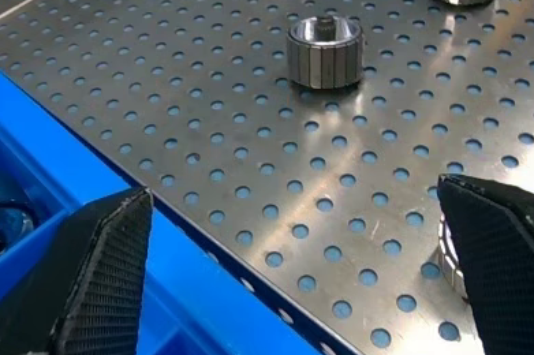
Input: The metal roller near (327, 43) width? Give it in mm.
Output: 36
